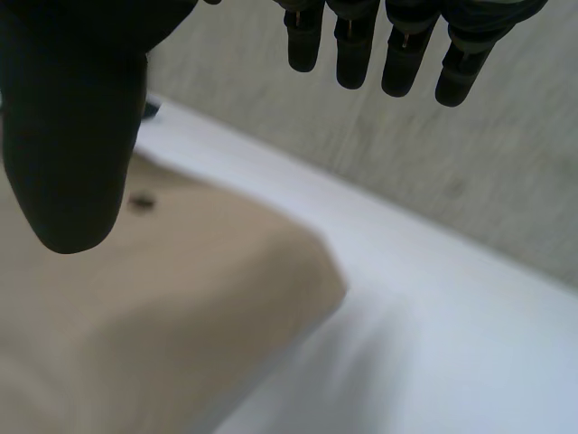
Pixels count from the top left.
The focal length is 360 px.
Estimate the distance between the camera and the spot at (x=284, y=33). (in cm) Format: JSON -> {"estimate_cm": 68.3}
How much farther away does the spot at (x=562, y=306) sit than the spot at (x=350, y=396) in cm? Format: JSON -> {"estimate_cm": 22.5}
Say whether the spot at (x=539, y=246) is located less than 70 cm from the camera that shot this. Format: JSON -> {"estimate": true}
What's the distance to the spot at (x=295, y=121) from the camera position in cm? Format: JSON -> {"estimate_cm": 70.8}
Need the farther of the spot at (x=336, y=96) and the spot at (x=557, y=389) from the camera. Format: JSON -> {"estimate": "spot at (x=336, y=96)"}
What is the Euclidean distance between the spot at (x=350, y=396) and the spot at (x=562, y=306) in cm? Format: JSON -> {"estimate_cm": 38.0}
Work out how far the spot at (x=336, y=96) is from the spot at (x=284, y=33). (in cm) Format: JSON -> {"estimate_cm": 16.7}
